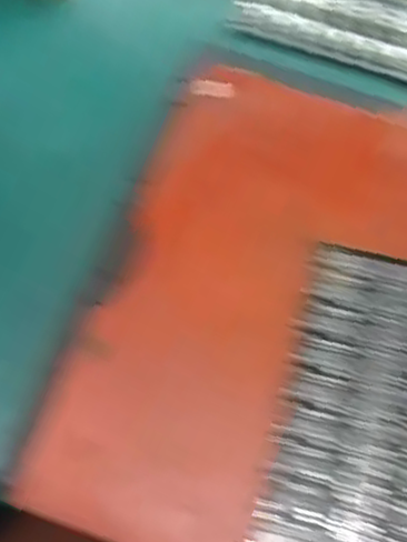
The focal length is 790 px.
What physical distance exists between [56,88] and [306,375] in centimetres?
23.3

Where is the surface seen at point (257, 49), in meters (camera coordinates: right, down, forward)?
(0.029, -0.117, 0.438)

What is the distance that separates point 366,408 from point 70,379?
0.127 meters

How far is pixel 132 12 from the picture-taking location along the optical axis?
459 millimetres

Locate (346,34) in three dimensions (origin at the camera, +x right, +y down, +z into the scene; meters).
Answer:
(0.077, -0.126, 0.446)

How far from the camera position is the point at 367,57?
0.447 metres

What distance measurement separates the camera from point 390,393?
330 mm

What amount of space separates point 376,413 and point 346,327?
1.57 inches

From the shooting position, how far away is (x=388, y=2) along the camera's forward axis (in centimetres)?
46.2

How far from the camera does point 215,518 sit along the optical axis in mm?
323

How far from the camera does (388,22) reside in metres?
0.457

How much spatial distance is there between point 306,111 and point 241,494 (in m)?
0.184

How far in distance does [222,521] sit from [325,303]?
103 millimetres

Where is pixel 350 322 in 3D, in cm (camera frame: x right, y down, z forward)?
(6.4, 2.3, 34.3)

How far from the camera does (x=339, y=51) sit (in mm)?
447

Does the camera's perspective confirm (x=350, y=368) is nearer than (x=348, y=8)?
Yes

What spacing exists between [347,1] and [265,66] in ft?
0.252

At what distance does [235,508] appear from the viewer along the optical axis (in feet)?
1.069

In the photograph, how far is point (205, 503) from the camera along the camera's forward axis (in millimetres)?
326
